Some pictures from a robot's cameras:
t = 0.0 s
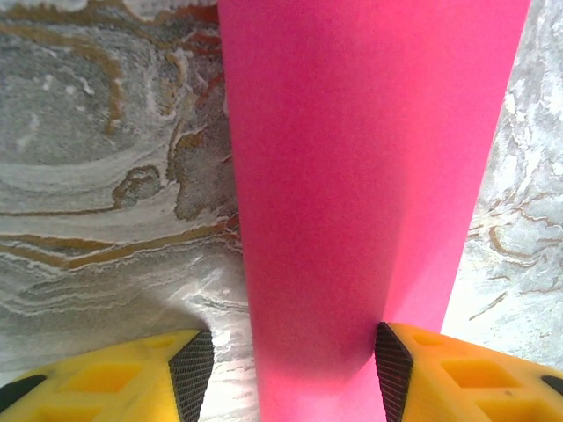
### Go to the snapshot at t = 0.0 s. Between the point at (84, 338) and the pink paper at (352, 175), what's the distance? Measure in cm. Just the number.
7.0

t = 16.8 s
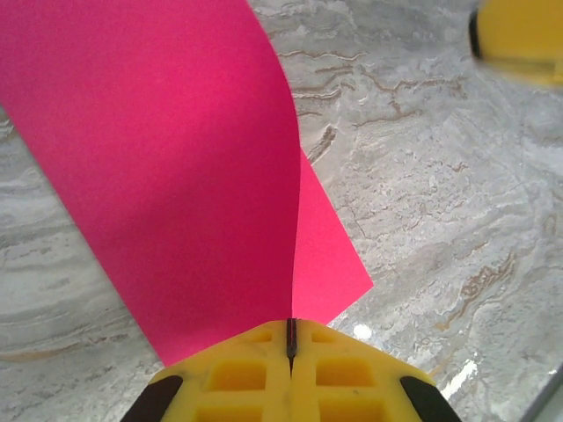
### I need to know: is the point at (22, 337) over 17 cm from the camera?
No.

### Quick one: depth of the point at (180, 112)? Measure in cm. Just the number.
13.6

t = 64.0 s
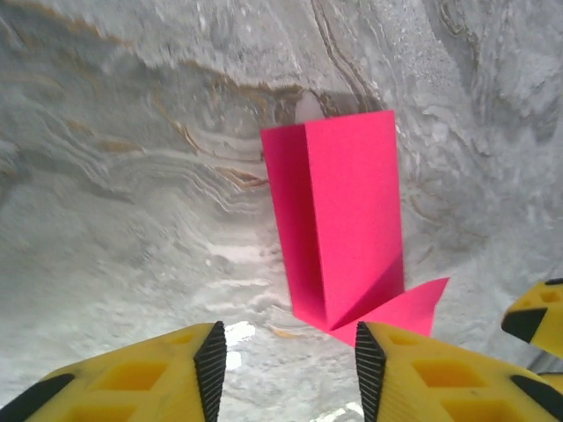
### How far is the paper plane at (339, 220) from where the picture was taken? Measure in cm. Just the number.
16.1

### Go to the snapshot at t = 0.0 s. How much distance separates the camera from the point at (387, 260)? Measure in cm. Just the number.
9.6

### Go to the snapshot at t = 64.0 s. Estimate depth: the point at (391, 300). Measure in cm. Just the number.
18.3

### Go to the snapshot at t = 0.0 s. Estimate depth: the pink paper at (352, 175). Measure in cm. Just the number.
7.8

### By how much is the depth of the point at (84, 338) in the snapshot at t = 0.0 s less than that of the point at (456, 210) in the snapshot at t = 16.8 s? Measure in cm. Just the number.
11.9

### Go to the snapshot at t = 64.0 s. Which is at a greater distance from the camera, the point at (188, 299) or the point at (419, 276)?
point at (419, 276)

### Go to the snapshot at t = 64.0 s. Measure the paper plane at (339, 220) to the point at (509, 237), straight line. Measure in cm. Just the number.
29.8

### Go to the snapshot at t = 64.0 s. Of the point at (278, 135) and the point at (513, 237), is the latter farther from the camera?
Yes.

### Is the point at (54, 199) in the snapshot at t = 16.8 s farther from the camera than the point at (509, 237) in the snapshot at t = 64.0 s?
No.

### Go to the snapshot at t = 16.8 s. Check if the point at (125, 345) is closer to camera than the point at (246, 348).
No.

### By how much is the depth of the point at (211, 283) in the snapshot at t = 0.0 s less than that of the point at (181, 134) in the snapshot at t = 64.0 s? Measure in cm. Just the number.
5.0

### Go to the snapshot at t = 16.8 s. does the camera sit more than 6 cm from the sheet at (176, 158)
Yes.

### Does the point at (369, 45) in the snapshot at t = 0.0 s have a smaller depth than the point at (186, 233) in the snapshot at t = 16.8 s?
Yes.

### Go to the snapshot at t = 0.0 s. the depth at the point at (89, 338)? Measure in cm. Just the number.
7.6

